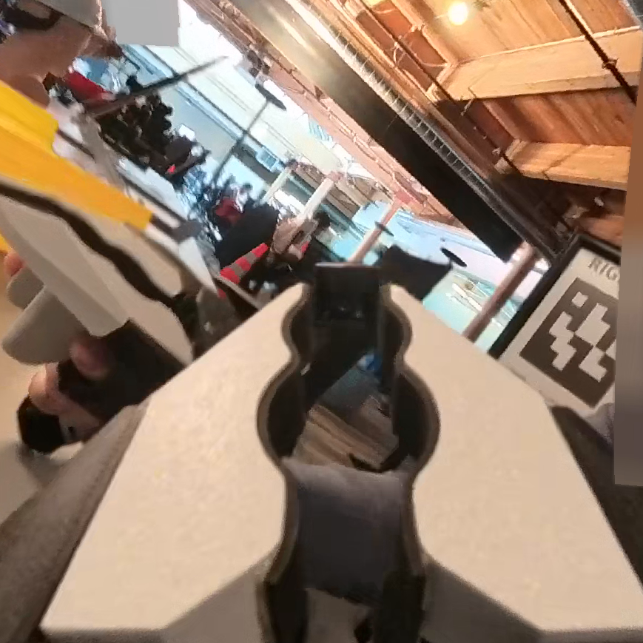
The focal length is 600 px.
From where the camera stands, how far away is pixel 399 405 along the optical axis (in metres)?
0.11

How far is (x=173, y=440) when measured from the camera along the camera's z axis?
8.9 cm

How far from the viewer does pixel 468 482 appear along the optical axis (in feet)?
0.26

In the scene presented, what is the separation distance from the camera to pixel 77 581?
0.225ft

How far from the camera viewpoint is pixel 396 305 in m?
0.12

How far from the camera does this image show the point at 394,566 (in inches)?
15.41

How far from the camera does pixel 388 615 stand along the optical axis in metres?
0.37

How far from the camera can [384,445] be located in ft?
14.41

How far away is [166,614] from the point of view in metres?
0.06
